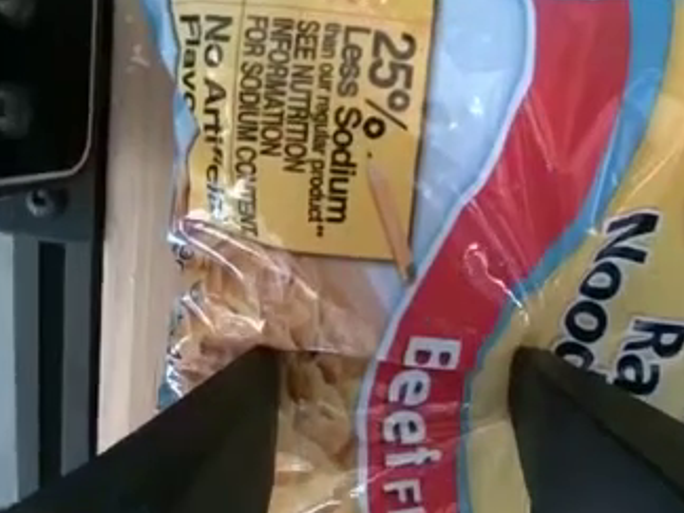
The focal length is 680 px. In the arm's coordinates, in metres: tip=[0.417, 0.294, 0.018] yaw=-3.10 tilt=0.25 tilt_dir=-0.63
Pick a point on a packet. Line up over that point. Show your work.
Packet: at (558, 112)
Spot straight below the gripper: (405, 377)
Gap right in the picture ~ 0.021 m
Gap up in the picture ~ 0.041 m
Picture right, in the arm's axes = (cos(yaw), sin(yaw)) = (cos(-3.10), sin(-3.10)) = (-0.999, -0.042)
Picture up, in the arm's axes = (-sin(yaw), cos(yaw)) = (0.042, -0.999)
Move = gap right * picture right + gap up * picture up = 0.021 * (-0.999, -0.042) + 0.041 * (0.042, -0.999) = (-0.019, -0.042) m
Goal = tip + move = (0.417, 0.294) + (-0.019, -0.042) = (0.398, 0.252) m
Length of the move = sqrt((-0.019)**2 + (-0.042)**2) = 0.046 m
Lined up before the move (within 0.02 m)? 0.046 >= 0.02, so no
